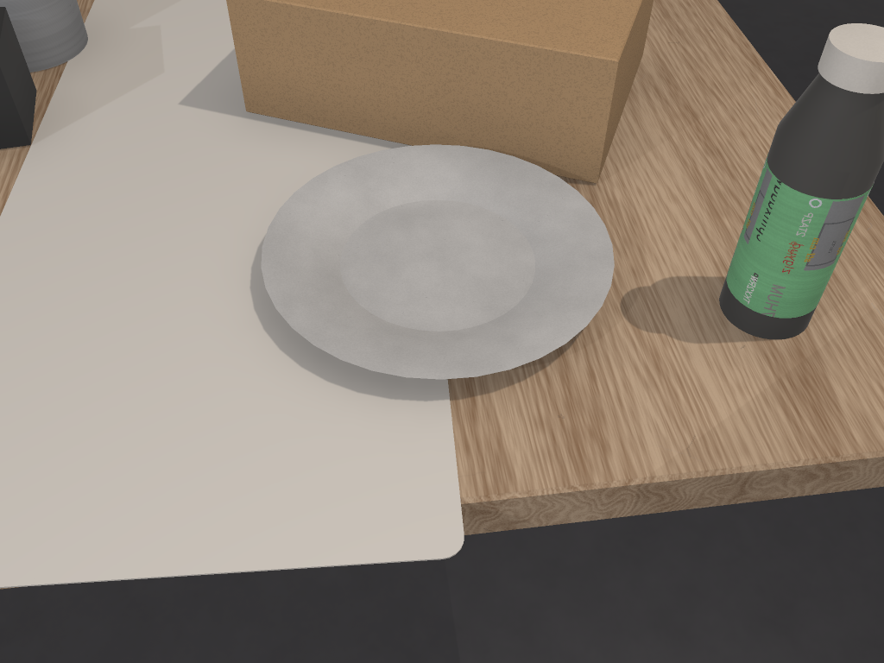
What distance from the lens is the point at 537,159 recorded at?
1.628 ft

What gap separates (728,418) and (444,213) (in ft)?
0.608

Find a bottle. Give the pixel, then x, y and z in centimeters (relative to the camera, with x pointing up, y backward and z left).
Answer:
(811, 189), at (5.8, -35.1, -15.1)

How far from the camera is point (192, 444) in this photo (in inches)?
14.45

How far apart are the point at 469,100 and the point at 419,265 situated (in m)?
0.109

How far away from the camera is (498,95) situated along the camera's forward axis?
475 mm

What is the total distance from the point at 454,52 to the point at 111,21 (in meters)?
0.303

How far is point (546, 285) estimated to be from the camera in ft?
1.397

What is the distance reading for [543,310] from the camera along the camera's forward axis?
0.410 metres

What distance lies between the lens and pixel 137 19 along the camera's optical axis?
62.6 centimetres

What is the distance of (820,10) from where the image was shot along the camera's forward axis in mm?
2315

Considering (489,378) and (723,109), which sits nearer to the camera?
(489,378)

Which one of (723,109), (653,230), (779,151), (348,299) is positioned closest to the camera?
(779,151)

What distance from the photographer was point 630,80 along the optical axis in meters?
0.546

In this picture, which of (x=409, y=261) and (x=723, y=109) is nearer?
(x=409, y=261)

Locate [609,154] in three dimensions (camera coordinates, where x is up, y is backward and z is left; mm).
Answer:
(107, -517, -101)

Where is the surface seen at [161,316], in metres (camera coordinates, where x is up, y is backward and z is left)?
(0.007, -0.419, 0.137)

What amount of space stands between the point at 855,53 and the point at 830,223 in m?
0.072
